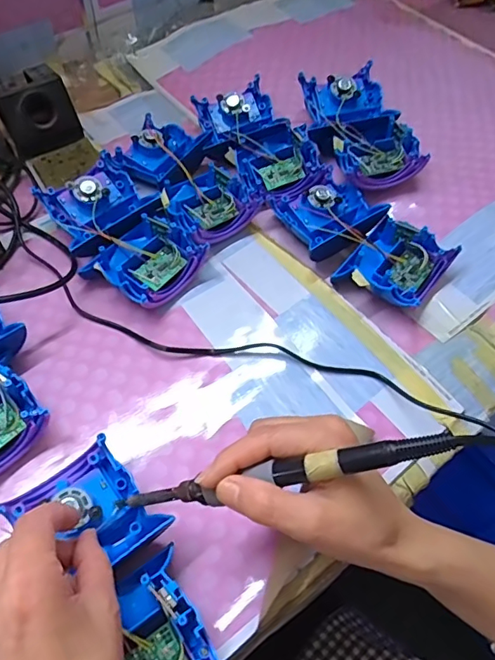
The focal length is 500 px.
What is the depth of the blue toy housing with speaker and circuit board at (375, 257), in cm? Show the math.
Edge pixels: (270, 201), (425, 296)
True size ≈ 17.2 cm
Size in the image = √((425 - 270)² + (296 - 201)²) = 182 px
Distance from the camera = focal length · true size / size in the image = 500 · 17.2 / 182 = 47.3 cm
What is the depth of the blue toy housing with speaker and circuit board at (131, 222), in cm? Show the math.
Edge pixels: (34, 188), (150, 308)
True size ≈ 15.6 cm
Size in the image = √((150 - 34)² + (308 - 188)²) = 167 px
Distance from the camera = focal length · true size / size in the image = 500 · 15.6 / 167 = 46.7 cm
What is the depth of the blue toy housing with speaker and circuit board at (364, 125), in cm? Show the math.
Edge pixels: (302, 72), (376, 191)
True size ≈ 14.7 cm
Size in the image = √((376 - 302)² + (191 - 72)²) = 140 px
Distance from the camera = focal length · true size / size in the image = 500 · 14.7 / 140 = 52.5 cm
